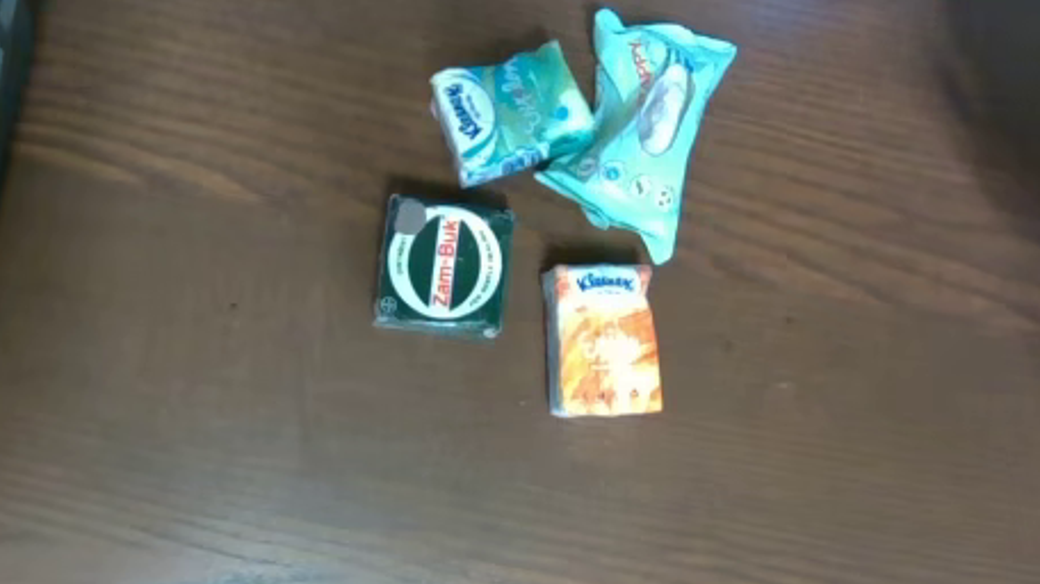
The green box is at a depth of 0.362 m.
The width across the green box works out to 0.061 m.
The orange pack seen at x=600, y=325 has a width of 0.051 m.
